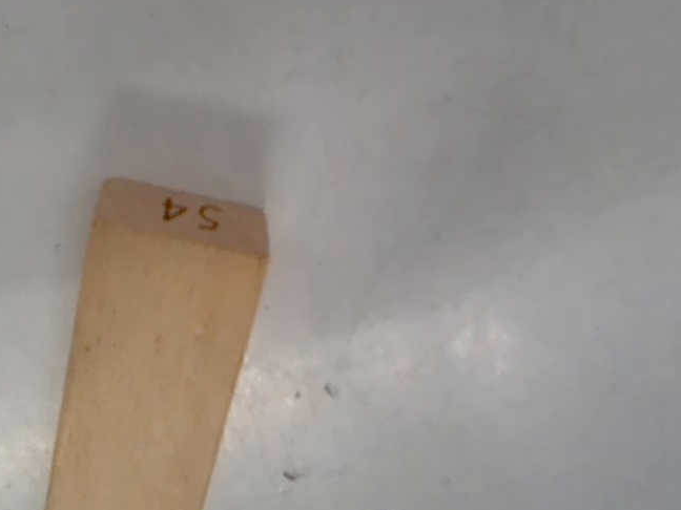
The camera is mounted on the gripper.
From where the picture was taken, the spot at (525, 8) is about 10 centimeters away.
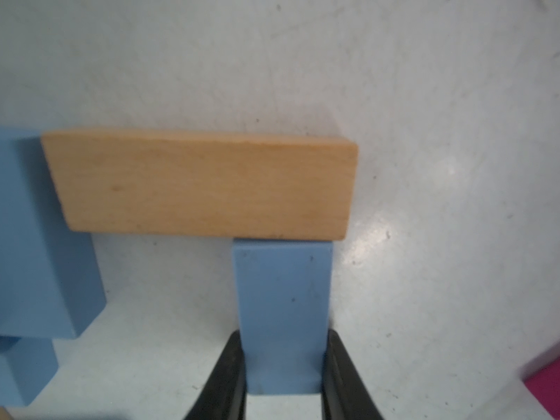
From where the picture was taken, the spot at (554, 99) is about 6 centimeters away.
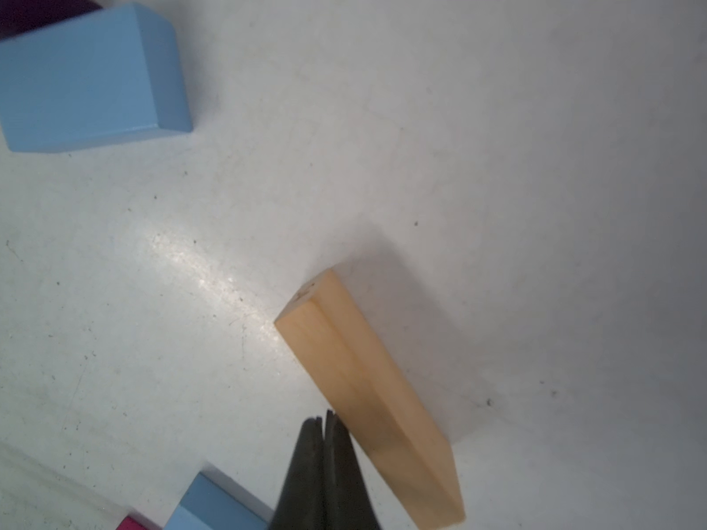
From where the picture was taken, the spot at (321, 435) is about 9 centimeters away.
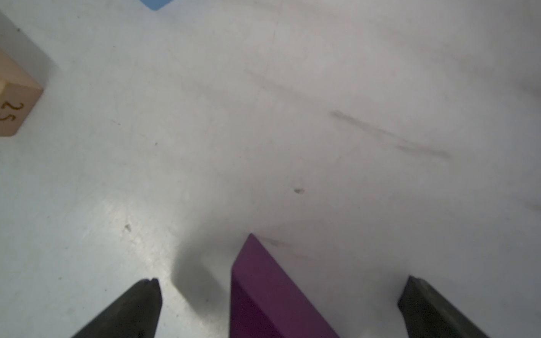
From where the picture was taken, the spot at (501, 253) is about 9 centimeters away.
